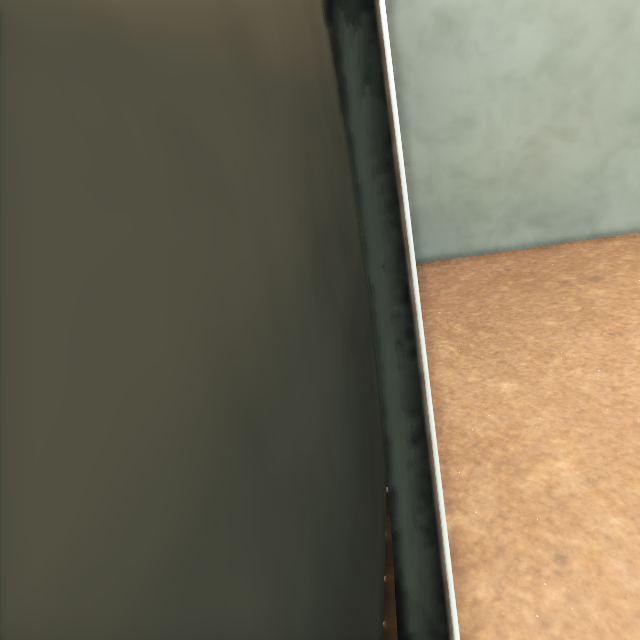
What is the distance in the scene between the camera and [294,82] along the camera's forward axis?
46.4 centimetres

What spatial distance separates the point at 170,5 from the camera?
216 millimetres

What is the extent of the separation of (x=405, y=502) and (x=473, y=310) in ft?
4.71

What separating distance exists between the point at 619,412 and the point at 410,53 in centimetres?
129.5

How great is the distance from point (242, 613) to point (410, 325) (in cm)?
20.6

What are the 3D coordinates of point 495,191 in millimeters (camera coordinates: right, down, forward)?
(665, -487, 1664)

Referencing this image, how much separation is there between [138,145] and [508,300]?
54.59 inches

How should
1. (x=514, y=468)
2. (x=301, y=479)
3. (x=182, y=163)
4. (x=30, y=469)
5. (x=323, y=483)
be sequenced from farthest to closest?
(x=514, y=468) > (x=323, y=483) > (x=301, y=479) > (x=182, y=163) > (x=30, y=469)

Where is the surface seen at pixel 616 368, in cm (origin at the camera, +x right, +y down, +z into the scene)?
(67.4, 11.0, 99.8)

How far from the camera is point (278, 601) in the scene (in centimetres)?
26.2

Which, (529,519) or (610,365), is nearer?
(529,519)

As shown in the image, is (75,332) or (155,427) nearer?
(75,332)

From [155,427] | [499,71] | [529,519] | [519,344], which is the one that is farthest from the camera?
[499,71]

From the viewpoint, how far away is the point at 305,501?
335 mm

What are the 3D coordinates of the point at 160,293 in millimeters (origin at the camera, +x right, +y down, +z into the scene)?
(-65, -11, 179)

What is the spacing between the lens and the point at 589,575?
62.0 cm

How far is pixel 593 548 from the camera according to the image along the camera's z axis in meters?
0.65

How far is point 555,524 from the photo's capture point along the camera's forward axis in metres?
0.70

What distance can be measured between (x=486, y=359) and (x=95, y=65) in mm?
1117

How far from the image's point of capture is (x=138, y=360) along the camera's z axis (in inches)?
6.32

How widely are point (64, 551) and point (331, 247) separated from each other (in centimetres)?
47.7

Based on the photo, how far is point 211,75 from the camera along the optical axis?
25.5 cm

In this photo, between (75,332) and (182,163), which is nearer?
(75,332)
